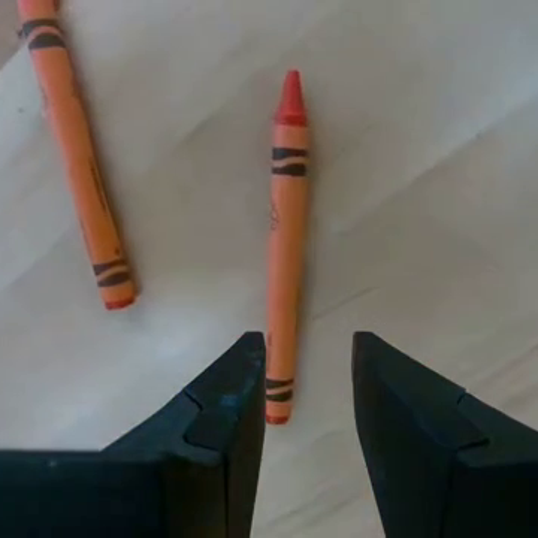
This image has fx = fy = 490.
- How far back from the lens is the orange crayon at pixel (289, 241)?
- about 0.122 m
